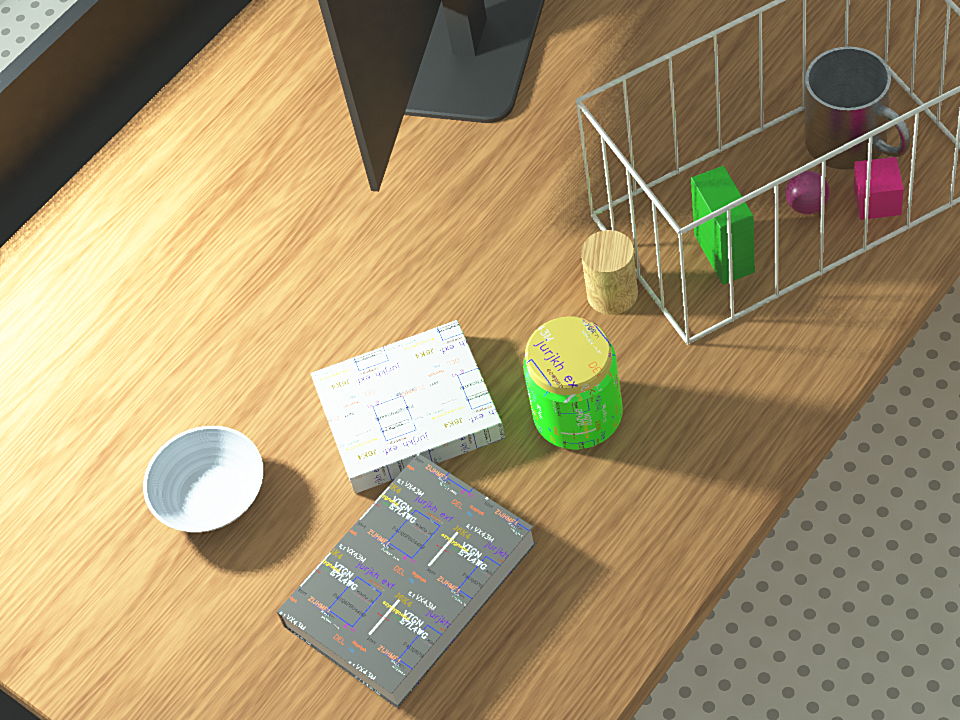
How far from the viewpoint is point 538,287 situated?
1.935 meters

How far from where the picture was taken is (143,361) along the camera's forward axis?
6.388 feet

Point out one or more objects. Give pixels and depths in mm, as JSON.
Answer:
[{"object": "box", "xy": [716, 230], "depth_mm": 1850}, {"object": "cylinder", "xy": [609, 272], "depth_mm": 1849}]

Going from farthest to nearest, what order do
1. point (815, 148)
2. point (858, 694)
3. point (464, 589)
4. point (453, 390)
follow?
point (858, 694)
point (815, 148)
point (453, 390)
point (464, 589)

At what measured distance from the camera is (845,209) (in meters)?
1.940

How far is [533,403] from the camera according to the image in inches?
70.67

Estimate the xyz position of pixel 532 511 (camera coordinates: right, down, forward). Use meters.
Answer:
(0.048, 0.138, 1.797)

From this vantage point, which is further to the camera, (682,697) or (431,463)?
(682,697)

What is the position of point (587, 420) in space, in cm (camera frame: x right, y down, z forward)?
(9.7, 5.5, 178.2)

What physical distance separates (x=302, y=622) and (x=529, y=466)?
259 millimetres

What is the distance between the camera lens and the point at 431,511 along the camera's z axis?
1.774 m

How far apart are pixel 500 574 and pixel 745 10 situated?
71.5 centimetres

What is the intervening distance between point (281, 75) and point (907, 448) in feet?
3.839

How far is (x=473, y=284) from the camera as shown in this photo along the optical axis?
1.947 m

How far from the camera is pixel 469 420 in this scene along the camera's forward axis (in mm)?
1826

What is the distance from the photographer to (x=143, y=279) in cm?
200.4

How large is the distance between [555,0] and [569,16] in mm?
29
